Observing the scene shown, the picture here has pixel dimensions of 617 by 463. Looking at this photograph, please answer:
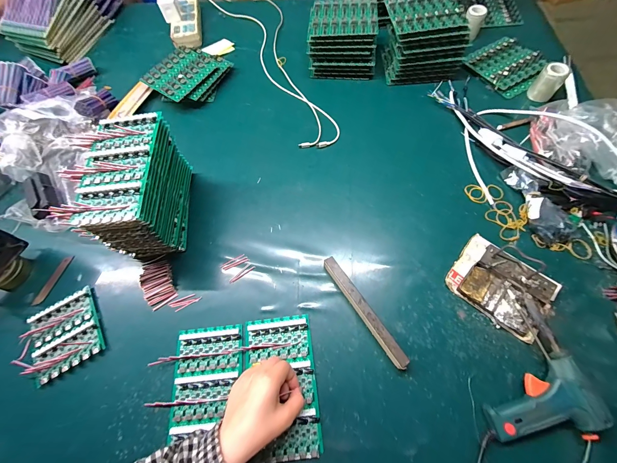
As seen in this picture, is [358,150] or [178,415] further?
[358,150]

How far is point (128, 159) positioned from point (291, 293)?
328 mm

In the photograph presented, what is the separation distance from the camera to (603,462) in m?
0.332

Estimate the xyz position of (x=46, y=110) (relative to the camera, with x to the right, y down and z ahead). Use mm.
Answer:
(-589, -272, 606)

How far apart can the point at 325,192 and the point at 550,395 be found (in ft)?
1.496

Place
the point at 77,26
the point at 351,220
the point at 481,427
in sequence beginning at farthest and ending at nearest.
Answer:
1. the point at 77,26
2. the point at 351,220
3. the point at 481,427

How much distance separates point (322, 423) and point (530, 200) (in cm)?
51.6

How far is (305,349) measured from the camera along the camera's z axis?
1.404 feet

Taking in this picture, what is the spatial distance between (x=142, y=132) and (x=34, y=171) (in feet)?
1.136

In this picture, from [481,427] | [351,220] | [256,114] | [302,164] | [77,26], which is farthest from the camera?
[77,26]

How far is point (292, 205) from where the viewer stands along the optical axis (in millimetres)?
545

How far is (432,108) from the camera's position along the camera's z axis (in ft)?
2.033

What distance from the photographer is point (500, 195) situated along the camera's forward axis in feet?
1.710

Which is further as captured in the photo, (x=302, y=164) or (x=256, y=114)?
(x=256, y=114)

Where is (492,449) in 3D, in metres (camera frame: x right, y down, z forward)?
(0.238, 0.282, 0.349)

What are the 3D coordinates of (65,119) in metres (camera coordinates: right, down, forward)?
(-0.557, -0.257, 0.617)

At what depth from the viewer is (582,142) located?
49.4cm

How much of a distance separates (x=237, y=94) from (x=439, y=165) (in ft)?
1.675

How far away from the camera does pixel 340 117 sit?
63.5cm

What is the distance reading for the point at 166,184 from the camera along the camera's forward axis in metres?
0.452

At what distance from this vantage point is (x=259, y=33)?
2.510 ft

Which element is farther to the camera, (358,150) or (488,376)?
(358,150)

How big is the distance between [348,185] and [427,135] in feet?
0.726
